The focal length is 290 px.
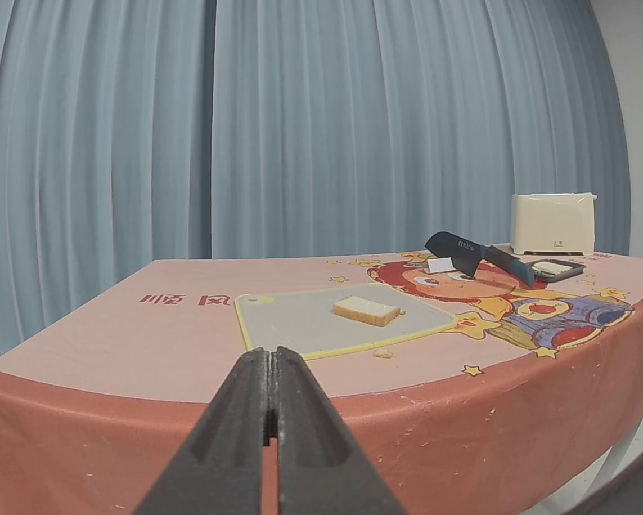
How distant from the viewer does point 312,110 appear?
1.188 m

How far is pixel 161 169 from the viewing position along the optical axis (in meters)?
1.079

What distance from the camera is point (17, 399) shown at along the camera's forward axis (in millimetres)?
147

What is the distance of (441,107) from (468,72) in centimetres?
29.9

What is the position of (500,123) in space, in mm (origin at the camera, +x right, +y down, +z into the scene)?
(1033, -691, 1440)

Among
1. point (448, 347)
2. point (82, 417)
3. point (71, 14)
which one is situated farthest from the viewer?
point (71, 14)

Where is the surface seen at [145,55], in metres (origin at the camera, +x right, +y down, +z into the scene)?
(-0.758, -0.891, 0.954)

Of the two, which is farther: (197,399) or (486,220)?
(486,220)

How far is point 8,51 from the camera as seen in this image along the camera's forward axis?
72.9 centimetres

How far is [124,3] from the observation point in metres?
0.851

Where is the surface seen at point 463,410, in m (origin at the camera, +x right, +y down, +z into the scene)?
(0.116, 0.124, 0.223)

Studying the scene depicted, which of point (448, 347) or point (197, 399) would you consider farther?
point (448, 347)

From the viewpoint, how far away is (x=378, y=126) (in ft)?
4.173

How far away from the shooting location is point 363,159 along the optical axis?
1280 mm

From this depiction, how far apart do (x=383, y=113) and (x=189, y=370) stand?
1337 millimetres

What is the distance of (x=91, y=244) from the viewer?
1.095m

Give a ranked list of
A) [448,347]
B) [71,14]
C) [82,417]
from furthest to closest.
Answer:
[71,14]
[448,347]
[82,417]

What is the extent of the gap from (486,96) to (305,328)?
168.4cm

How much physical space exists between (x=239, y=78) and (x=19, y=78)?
119.0 cm

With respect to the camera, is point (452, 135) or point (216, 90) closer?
point (216, 90)

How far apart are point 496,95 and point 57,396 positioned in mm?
1990

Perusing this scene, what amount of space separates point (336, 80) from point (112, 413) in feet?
4.549

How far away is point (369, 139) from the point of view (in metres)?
1.272
